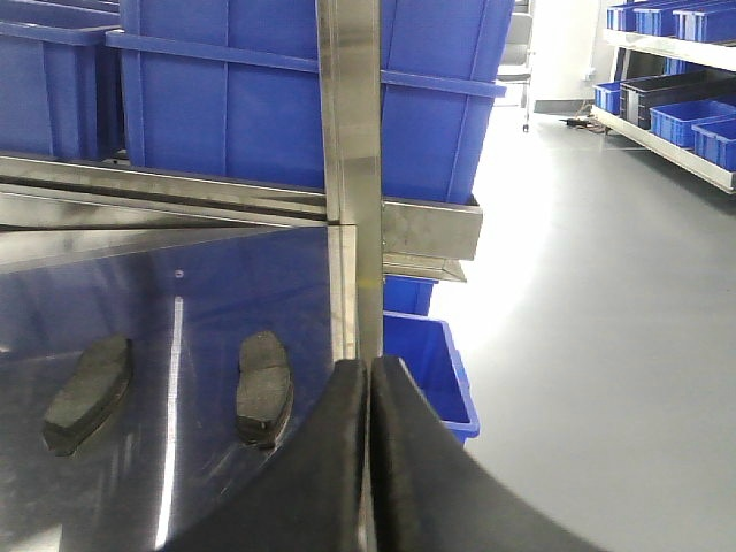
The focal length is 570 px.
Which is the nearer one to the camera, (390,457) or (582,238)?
(390,457)

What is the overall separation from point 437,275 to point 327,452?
70.7cm

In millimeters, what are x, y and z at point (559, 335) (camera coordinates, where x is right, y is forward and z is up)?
(590, 1751, -239)

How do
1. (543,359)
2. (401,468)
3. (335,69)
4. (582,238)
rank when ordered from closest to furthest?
(401,468)
(335,69)
(543,359)
(582,238)

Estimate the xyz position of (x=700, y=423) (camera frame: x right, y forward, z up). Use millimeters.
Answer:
(818, 1400, -409)

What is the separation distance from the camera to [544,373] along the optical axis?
5.238 feet

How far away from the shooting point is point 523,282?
203.8cm

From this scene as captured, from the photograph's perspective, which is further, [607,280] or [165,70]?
[607,280]

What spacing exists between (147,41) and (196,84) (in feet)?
0.220

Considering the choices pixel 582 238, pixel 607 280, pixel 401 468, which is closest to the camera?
pixel 401 468

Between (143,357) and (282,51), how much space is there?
40.3 centimetres

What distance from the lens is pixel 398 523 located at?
0.064 meters

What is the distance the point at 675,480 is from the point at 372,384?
141.7 centimetres

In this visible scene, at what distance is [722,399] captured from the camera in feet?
4.829

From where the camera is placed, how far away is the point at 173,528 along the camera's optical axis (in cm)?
28.6

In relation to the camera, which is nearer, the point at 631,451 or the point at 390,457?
the point at 390,457

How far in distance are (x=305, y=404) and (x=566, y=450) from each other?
116.7cm

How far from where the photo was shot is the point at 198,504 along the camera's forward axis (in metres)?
0.299

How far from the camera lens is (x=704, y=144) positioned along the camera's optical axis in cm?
238.1

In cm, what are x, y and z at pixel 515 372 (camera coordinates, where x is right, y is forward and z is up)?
(41.6, 159.7, -32.2)

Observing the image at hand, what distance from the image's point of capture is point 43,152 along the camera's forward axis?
0.728 metres

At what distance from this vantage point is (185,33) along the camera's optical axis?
2.148 ft

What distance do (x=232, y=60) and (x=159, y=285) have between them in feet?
0.962
